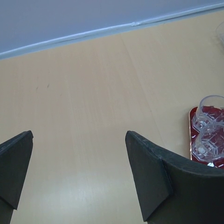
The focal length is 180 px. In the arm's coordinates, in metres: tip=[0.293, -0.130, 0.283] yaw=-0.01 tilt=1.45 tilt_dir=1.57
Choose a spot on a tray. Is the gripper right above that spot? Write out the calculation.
Tray: pixel (191, 125)
Going straight down, the gripper lands at: (100, 190)
Error right in the picture ≈ 0.209 m
Error up in the picture ≈ 0.124 m
Picture right, in the arm's axes = (cos(yaw), sin(yaw)) = (cos(-0.01), sin(-0.01)) = (1.000, -0.010)
Picture up, in the arm's axes = (-sin(yaw), cos(yaw)) = (0.010, 1.000)
Move = error right × picture right + error up × picture up = 0.209 × (1.000, -0.010) + 0.124 × (0.010, 1.000) = (0.210, 0.122) m
Goal = tip + move = (0.293, -0.130) + (0.210, 0.122) = (0.503, -0.008) m
Length of the move = √(0.210² + 0.122²) = 0.243 m
Lined up (within 0.02 m)? 0.243 ≥ 0.02, so no
